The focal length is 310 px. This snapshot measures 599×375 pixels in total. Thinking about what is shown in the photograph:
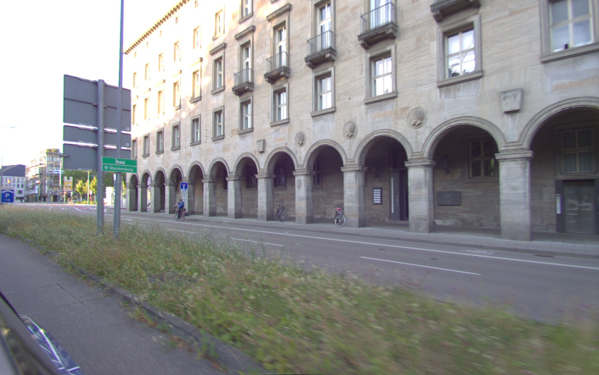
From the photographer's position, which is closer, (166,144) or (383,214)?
(383,214)

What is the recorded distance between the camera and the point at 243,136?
2324cm

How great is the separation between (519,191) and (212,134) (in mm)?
21475

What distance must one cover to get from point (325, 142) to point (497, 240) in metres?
9.66

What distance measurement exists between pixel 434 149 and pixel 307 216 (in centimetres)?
805

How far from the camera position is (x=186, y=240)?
11.8m

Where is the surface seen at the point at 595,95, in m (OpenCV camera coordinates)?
(9.94, -2.91, 10.29)

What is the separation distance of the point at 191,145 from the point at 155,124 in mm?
8761

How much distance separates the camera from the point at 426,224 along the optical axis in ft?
45.9

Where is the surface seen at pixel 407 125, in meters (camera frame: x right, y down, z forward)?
(5.31, -2.78, 14.68)

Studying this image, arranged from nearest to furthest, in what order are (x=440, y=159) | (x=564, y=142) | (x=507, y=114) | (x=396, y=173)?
(x=507, y=114) < (x=564, y=142) < (x=440, y=159) < (x=396, y=173)

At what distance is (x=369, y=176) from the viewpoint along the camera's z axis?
19841 millimetres

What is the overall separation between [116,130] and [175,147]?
20421mm

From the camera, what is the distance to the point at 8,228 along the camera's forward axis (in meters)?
12.4

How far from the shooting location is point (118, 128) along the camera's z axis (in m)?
10.8

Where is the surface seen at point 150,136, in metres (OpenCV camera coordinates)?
(-16.03, -5.38, 34.64)

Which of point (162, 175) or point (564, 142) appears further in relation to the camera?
point (162, 175)

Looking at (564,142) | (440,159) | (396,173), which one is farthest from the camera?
(396,173)

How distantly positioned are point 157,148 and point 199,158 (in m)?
8.89

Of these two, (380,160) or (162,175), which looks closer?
(380,160)

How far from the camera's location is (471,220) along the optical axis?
15.8 m

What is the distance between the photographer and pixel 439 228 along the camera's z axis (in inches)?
597

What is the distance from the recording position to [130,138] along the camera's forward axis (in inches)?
437
